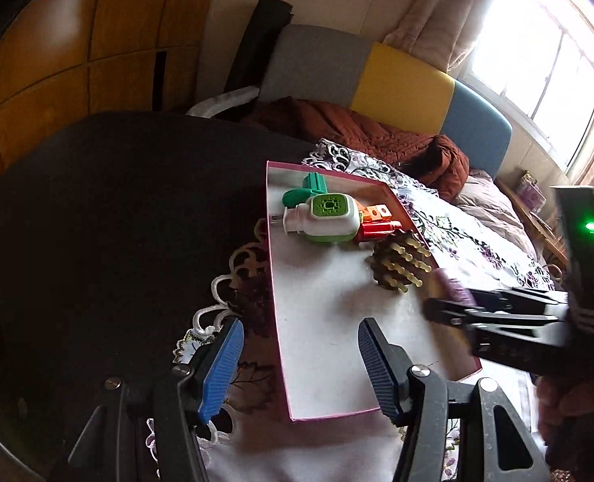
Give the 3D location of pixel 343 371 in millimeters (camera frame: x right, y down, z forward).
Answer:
(36, 101, 172)

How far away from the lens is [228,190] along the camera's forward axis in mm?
307

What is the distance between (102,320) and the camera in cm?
15.0

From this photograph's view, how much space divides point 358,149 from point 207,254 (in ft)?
1.82

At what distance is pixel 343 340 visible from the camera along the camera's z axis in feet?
0.63

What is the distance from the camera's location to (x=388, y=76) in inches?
30.37

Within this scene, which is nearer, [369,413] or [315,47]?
[369,413]

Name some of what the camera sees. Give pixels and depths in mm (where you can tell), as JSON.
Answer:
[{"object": "box", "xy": [272, 257]}, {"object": "brown jacket", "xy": [347, 125], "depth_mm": 726}, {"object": "dark table", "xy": [126, 217], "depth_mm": 234}]

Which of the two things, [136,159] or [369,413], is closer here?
[369,413]

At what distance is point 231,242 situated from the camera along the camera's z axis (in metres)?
0.25

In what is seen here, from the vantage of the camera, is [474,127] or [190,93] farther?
[190,93]

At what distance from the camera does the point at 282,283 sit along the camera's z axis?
219mm

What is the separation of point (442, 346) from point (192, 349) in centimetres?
23.4

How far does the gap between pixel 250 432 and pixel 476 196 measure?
859mm

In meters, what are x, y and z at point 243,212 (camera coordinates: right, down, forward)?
(-0.062, -0.033, 0.283)

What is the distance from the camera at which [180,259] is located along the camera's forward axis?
0.22 m

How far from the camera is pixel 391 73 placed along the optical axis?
762mm

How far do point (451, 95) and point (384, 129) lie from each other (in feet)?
1.26
